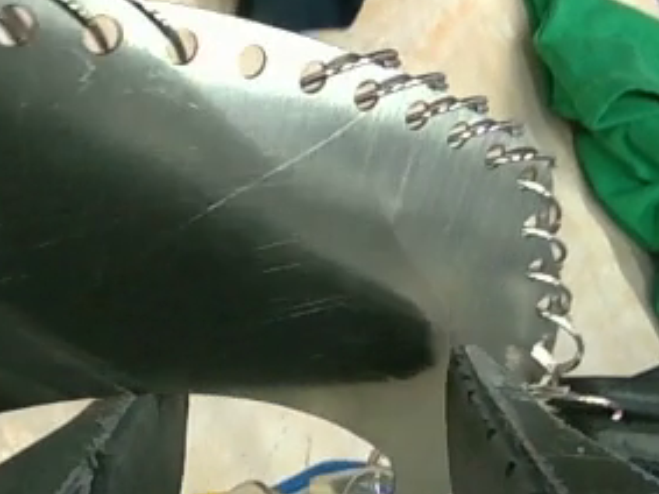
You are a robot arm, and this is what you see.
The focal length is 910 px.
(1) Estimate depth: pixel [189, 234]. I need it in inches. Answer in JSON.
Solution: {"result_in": 4.9}
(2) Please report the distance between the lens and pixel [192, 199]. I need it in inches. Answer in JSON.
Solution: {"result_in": 4.8}
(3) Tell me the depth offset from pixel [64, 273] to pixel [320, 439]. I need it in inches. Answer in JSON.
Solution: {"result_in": 8.9}
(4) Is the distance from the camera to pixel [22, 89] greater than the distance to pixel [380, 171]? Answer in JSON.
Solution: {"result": false}
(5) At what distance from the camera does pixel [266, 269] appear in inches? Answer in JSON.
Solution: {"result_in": 5.2}
